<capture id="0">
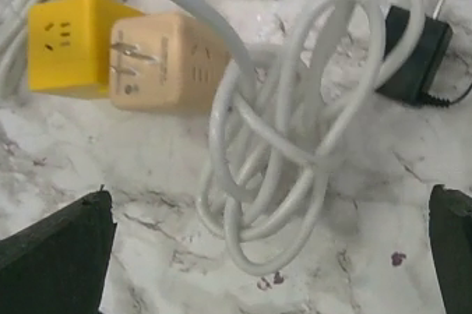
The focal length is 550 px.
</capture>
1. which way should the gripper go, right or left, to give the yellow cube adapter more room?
Right.
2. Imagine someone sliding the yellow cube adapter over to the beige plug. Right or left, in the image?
Right.
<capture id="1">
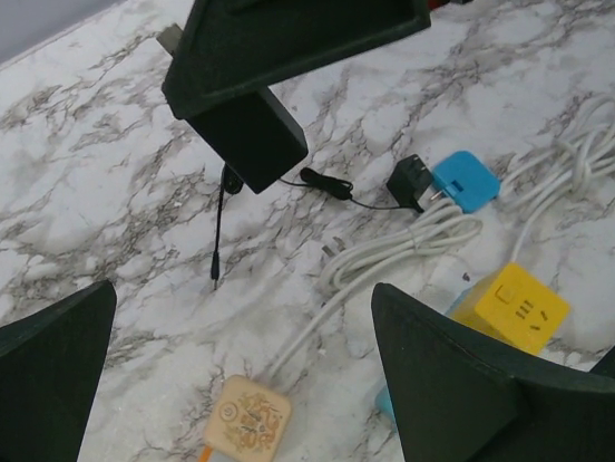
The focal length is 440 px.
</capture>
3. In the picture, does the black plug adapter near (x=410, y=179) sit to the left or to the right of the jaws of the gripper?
Right.
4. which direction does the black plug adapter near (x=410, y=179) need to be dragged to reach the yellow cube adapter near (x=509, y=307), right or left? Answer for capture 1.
Right.
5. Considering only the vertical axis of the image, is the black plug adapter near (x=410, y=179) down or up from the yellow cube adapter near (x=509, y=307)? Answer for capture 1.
Up.
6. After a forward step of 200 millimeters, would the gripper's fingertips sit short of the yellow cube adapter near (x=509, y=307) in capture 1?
No.
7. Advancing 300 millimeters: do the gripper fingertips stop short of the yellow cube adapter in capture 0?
No.
